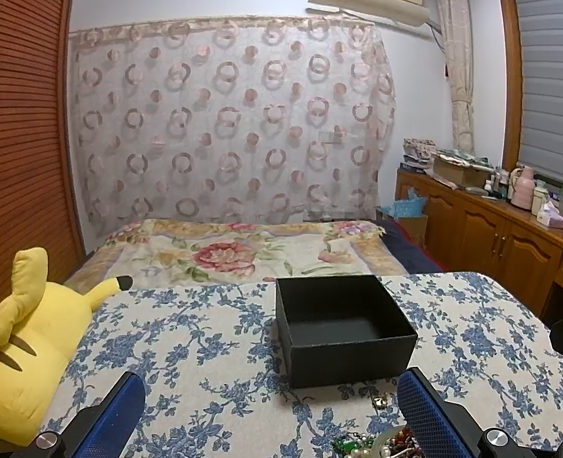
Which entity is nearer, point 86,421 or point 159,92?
point 86,421

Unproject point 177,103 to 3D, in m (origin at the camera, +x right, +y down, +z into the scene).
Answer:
(-0.688, -0.885, 1.962)

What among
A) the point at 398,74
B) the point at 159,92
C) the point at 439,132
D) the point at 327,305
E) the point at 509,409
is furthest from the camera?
the point at 439,132

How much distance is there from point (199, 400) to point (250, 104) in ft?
6.815

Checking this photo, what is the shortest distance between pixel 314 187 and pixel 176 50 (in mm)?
1416

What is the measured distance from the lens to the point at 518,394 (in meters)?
0.248

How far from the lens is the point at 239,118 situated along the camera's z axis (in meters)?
2.078

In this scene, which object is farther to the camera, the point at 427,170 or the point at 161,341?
the point at 427,170

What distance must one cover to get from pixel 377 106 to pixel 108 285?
215.6cm

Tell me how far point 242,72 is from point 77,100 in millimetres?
1187

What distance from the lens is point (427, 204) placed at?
6.558ft

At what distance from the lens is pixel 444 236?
5.990 ft

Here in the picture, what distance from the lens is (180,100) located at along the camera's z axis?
6.426 feet

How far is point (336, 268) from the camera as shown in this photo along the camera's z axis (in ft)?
3.856

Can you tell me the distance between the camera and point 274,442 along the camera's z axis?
22.0 cm

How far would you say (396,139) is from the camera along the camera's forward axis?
2304 millimetres

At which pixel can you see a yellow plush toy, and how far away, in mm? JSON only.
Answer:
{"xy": [16, 360], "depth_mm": 369}

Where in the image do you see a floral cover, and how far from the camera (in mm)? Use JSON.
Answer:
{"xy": [241, 253], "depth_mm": 1284}

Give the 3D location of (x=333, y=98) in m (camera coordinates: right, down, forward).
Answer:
(0.371, -0.949, 2.118)
